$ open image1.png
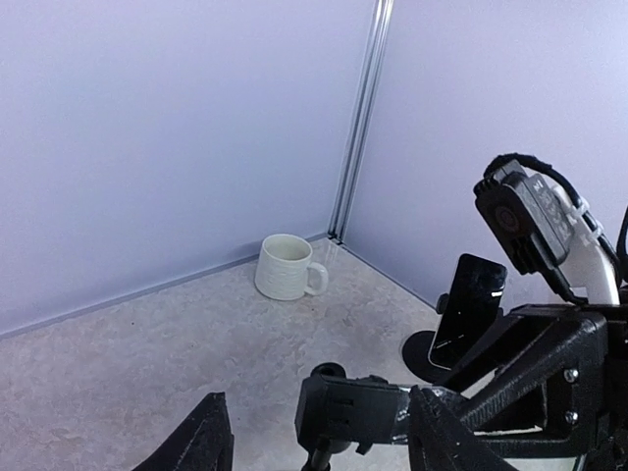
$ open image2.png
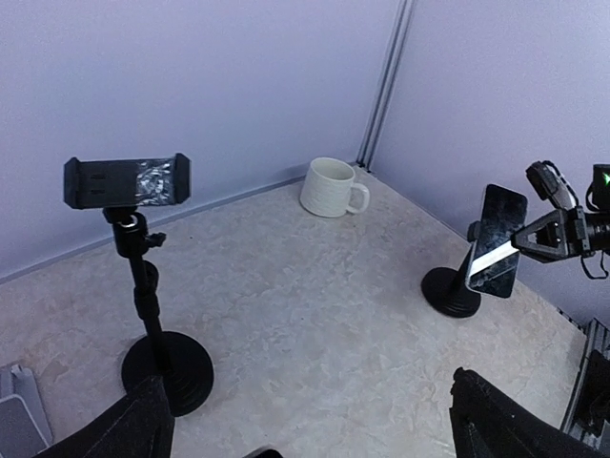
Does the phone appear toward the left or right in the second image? right
